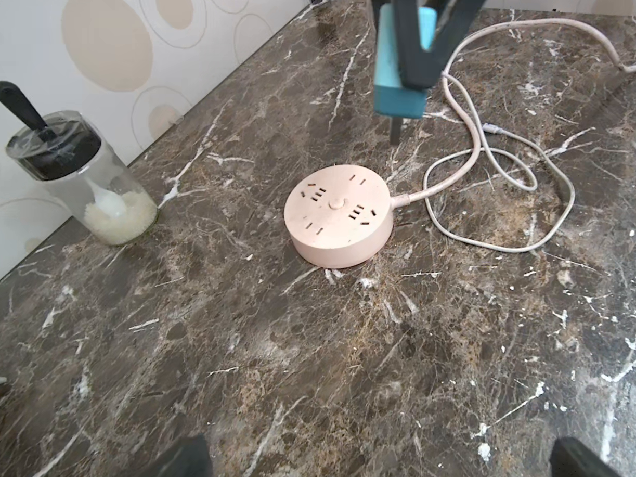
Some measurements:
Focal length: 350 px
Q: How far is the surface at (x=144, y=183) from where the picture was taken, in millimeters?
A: 472
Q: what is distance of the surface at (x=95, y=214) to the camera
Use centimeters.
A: 38.8
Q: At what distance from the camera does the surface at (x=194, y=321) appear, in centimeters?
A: 32.7
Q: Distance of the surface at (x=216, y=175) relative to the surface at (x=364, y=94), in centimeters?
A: 21.9
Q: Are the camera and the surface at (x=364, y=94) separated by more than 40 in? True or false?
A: False.
